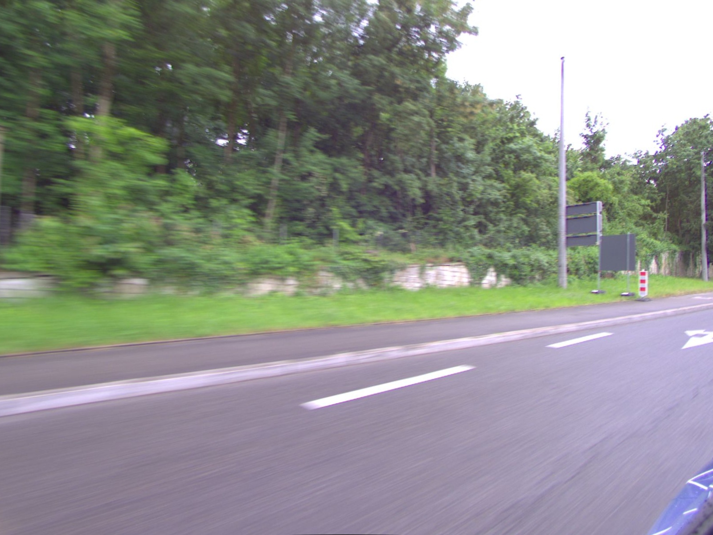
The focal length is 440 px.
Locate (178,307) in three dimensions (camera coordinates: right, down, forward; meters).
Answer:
(-3.75, 0.82, 9.28)

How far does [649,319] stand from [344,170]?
11929 millimetres

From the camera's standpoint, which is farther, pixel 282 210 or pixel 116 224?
pixel 282 210

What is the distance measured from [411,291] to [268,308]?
22.2 ft

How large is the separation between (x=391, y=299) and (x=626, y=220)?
34.1 metres

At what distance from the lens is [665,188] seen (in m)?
47.2

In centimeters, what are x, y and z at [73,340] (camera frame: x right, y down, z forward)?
(-450, 112, 694)

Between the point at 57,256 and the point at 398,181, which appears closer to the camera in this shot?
the point at 57,256

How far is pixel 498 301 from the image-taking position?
45.8 feet

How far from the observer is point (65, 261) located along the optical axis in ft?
30.6

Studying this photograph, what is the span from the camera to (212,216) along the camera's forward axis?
49.0 feet

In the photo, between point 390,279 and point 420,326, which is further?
point 390,279

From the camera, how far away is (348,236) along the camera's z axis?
16900 mm

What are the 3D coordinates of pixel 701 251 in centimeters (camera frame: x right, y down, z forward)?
(3127, -142, 4085)

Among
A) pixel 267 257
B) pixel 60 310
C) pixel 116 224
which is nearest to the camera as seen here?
pixel 60 310

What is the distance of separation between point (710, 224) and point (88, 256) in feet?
158

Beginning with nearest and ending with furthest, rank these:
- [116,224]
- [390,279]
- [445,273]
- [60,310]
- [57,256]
[60,310], [57,256], [116,224], [390,279], [445,273]

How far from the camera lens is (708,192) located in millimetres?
40358

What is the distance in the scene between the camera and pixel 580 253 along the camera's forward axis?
26.5m

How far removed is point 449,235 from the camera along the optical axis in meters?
20.6

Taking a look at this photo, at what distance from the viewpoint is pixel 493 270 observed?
68.8 ft

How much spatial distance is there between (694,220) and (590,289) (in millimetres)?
35665

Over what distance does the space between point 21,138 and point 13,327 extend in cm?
751
